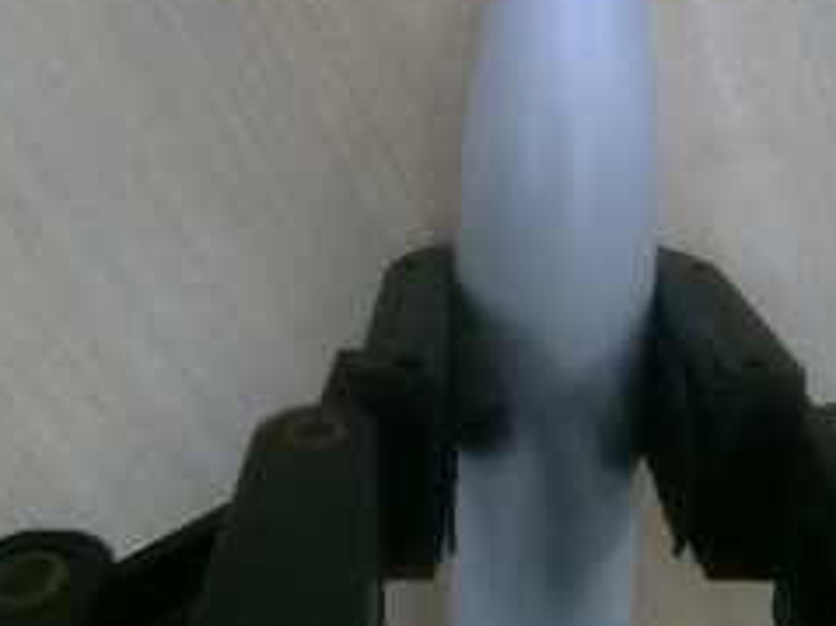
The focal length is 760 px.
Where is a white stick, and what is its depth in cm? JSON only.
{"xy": [554, 239], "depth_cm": 7.8}
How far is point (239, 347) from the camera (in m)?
0.115
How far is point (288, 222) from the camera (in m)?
0.110
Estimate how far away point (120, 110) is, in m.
0.105
